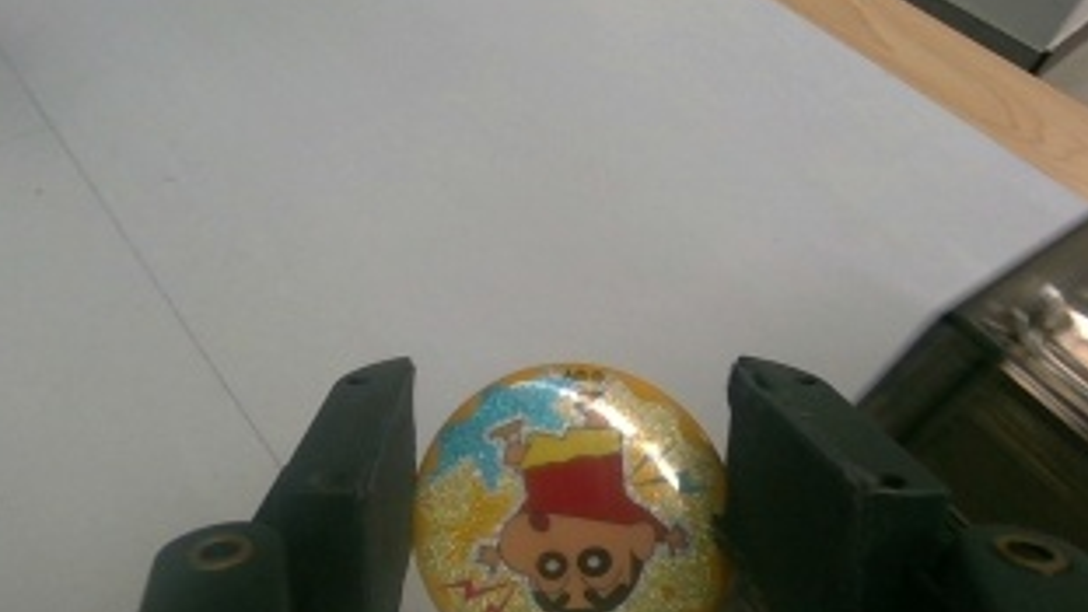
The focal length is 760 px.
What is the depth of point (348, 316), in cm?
23.1
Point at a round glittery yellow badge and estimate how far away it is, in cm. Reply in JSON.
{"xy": [571, 473], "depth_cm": 8.6}
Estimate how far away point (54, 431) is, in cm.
20.3
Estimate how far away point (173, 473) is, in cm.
19.9
